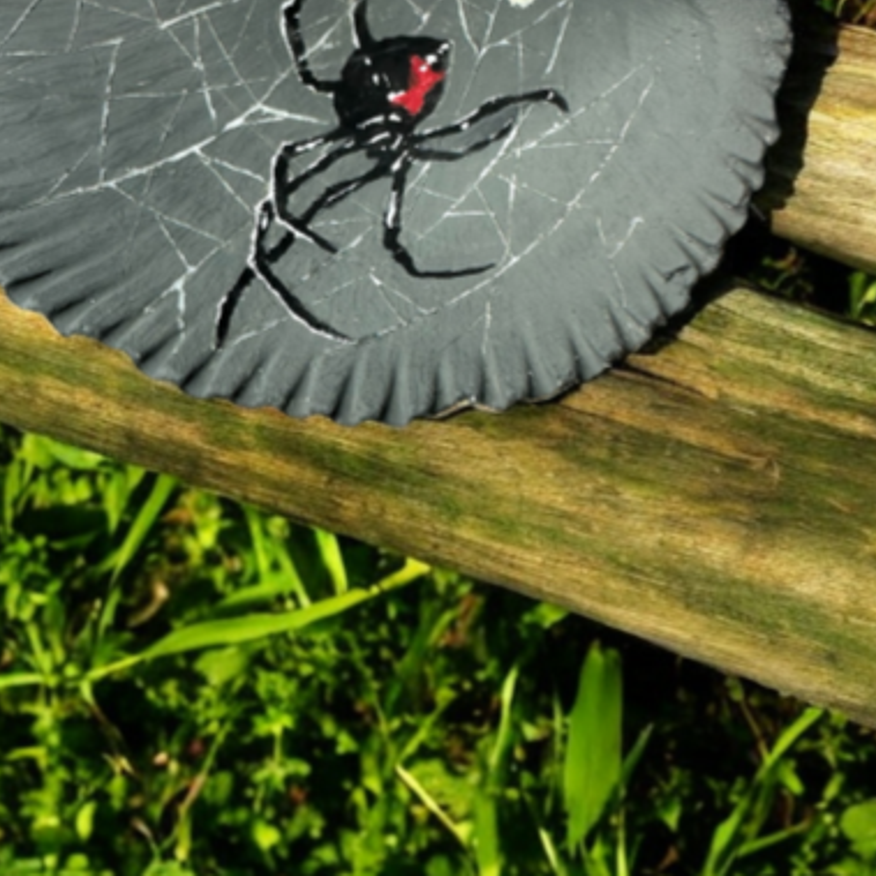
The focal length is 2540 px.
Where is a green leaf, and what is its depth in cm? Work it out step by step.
Position in the image: (262, 622)
Endpoints: (88, 673), (428, 572)
Size in pixels = √((428 − 88)² + (673 − 572)²) = 355 px
Actual size ≈ 3.8 cm
Depth = focal length × actual size ÷ size in pixels = 2540 × 3.8 ÷ 355 = 27.2 cm
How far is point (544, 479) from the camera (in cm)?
22.0
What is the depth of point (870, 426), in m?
0.217
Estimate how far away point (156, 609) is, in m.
0.315
